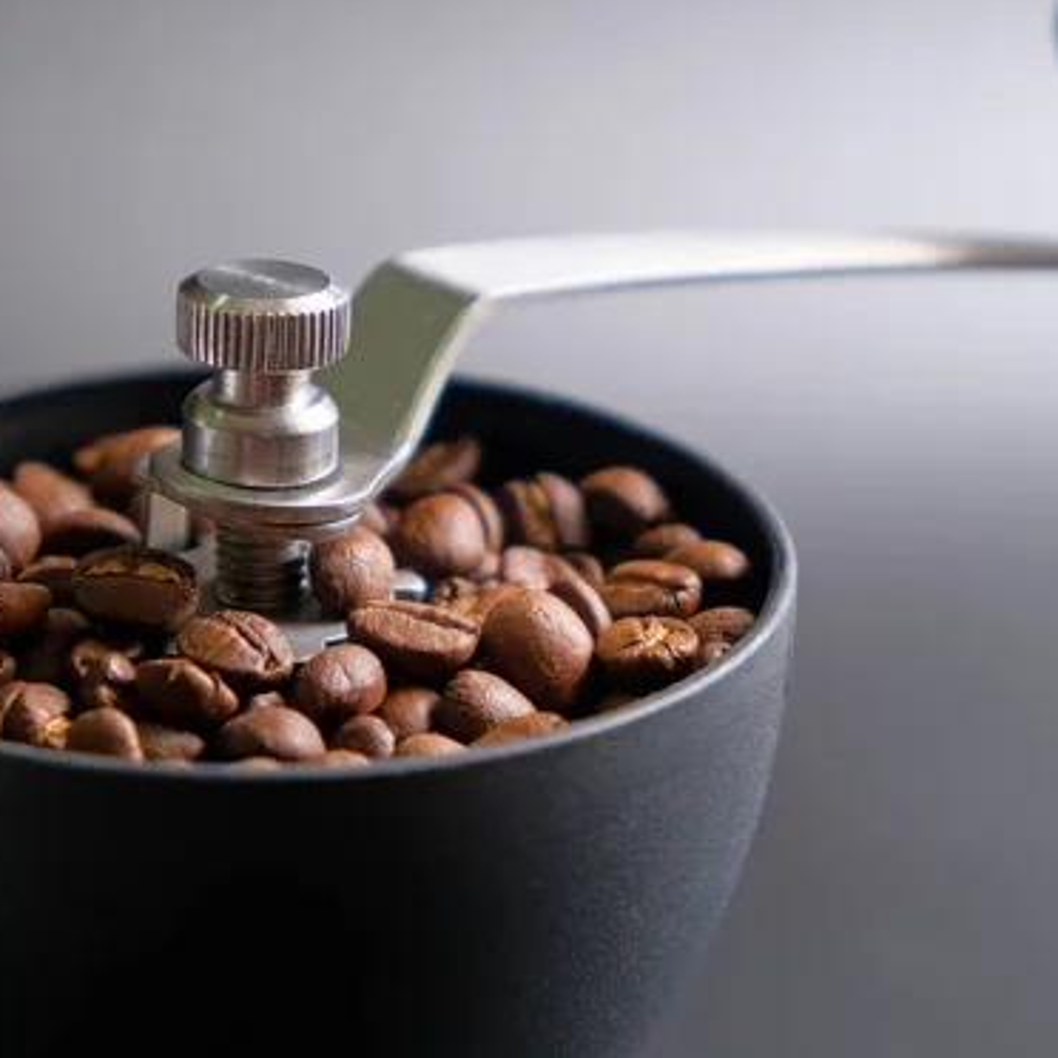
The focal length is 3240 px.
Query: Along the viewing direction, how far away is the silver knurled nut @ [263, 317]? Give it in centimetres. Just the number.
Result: 26.4
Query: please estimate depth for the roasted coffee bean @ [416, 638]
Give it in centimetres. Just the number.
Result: 26.7
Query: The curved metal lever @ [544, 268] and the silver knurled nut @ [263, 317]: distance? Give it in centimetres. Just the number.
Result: 4.9
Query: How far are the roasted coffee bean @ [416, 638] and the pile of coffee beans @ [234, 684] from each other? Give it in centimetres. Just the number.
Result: 1.7
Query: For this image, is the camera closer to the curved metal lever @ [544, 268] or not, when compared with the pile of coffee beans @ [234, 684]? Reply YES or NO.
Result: NO.
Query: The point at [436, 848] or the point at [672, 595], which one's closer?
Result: point at [436, 848]
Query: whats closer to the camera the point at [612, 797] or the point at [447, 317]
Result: point at [612, 797]
